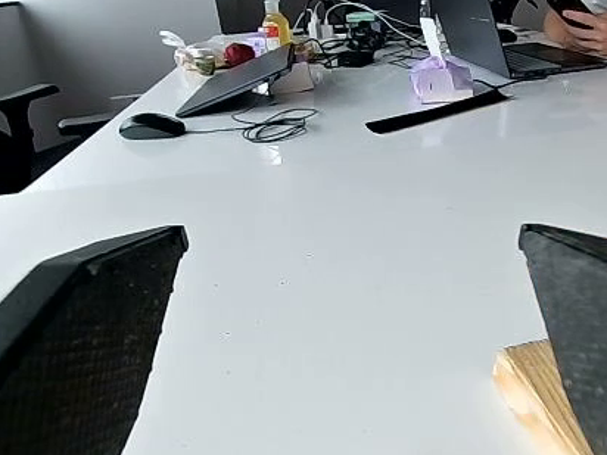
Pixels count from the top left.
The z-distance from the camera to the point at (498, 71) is 82 cm.
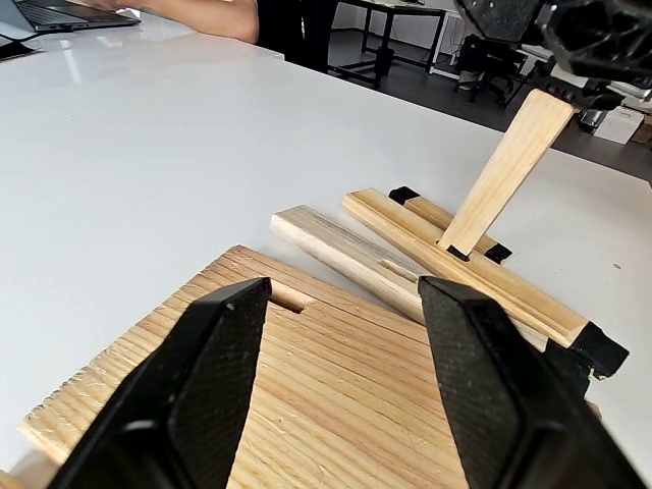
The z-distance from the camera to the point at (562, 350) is 21 cm.
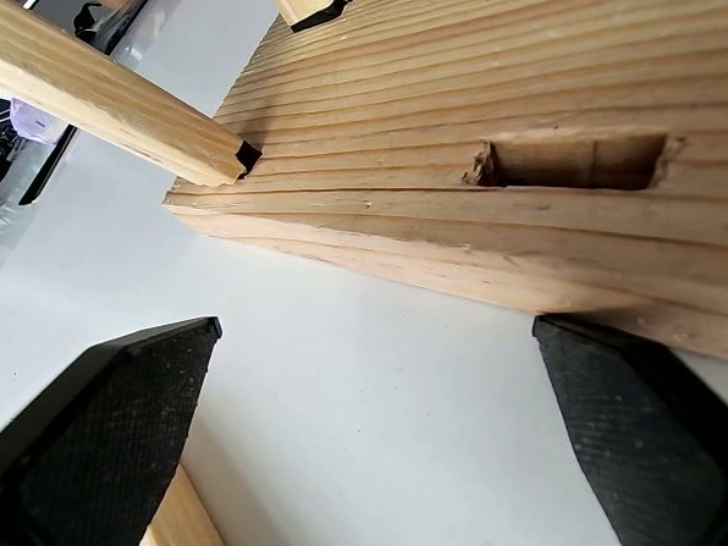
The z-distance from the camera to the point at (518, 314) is 10 cm.
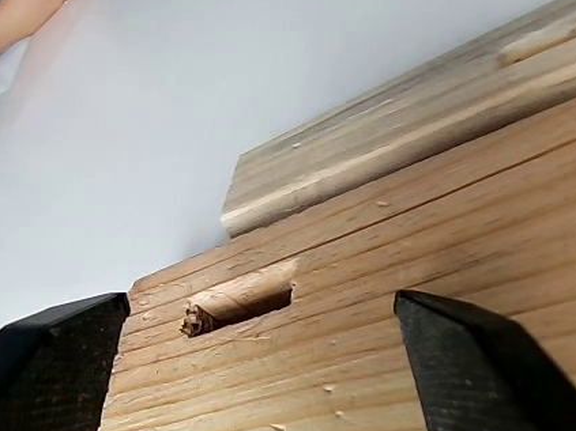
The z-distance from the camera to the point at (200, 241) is 18 cm.
